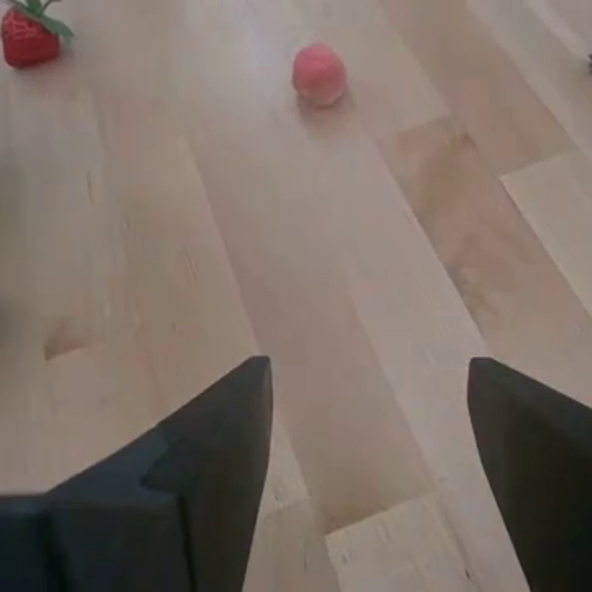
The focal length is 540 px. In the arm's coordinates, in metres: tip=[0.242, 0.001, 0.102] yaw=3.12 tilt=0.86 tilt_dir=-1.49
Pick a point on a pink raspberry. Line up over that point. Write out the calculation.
Pink raspberry: at (321, 74)
Where the gripper would land: (390, 480)
Error right in the image ~ -0.027 m
Error up in the image ~ 0.202 m
Image right, in the arm's axes = (cos(yaw), sin(yaw)) = (cos(3.12), sin(3.12)) = (-1.000, 0.022)
Image up, in the arm's axes = (-sin(yaw), cos(yaw)) = (-0.022, -1.000)
Move = error right * image right + error up * image up = -0.027 * (-1.000, 0.022) + 0.202 * (-0.022, -1.000) = (0.023, -0.203) m
Target = tip + move = (0.242, 0.001) + (0.023, -0.203) = (0.265, -0.202) m
Length of the move = sqrt(0.023**2 + (-0.203)**2) = 0.204 m
Lined up to begin with (within 0.02 m)? 0.204 >= 0.02, so no
